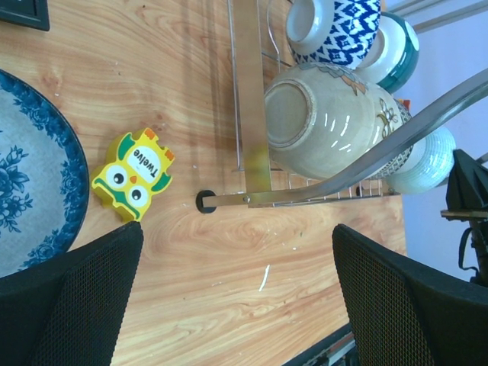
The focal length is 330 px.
To grasp the yellow owl block, the gripper must open about 5.1 centimeters.
The vector from the yellow owl block located at 130,178 to the blue-flowered bowl located at 331,26 has a length of 25.1 centimeters.
